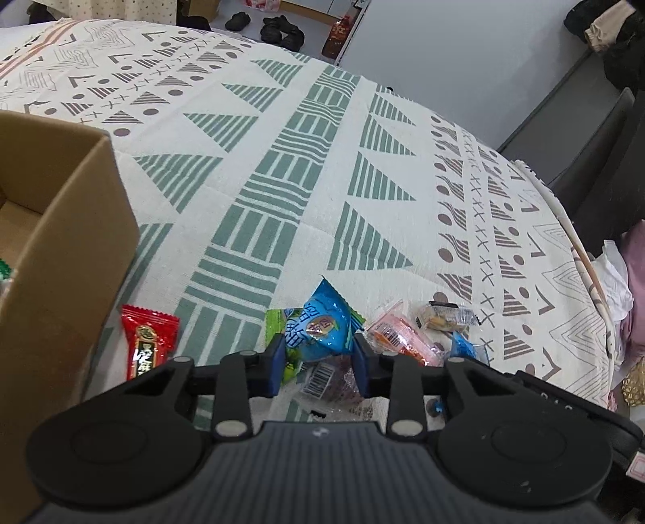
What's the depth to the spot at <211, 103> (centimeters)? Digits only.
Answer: 27.0
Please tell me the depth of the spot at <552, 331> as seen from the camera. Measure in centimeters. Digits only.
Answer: 26.6
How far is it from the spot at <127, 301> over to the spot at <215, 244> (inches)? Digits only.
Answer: 2.8
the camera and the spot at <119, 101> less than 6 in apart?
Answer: No.
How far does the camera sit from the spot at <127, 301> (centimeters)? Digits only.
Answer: 15.3
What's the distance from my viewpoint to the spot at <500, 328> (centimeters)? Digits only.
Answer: 24.6
